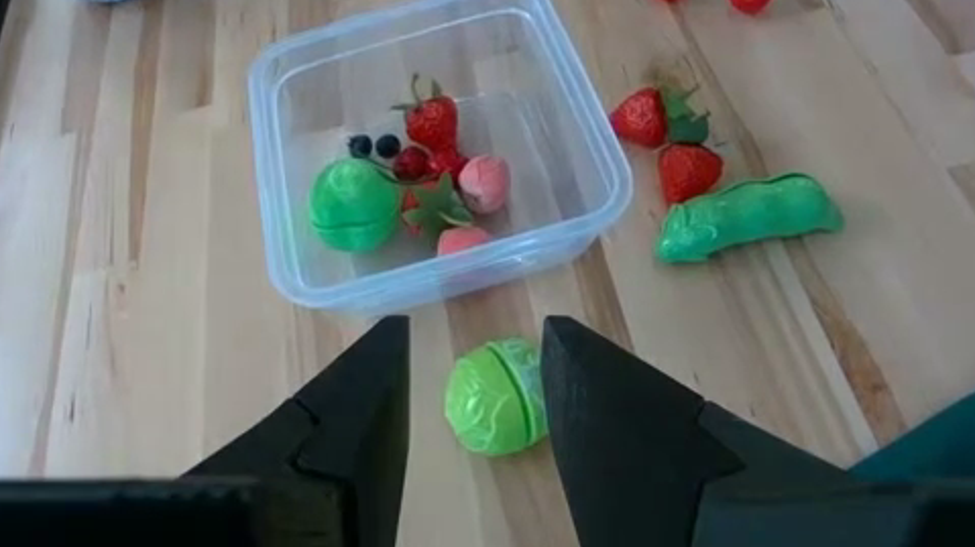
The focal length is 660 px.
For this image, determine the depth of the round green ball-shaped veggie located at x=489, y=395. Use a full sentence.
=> The depth of the round green ball-shaped veggie located at x=489, y=395 is 290 mm.
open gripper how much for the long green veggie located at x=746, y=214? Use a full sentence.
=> In reality, the long green veggie located at x=746, y=214 is 30 mm wide.
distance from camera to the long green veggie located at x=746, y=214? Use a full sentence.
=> Measured from the camera, the long green veggie located at x=746, y=214 is 324 mm away.
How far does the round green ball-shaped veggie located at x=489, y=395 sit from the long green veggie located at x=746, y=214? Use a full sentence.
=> distance from the long green veggie located at x=746, y=214 to the round green ball-shaped veggie located at x=489, y=395 is roughly 156 mm
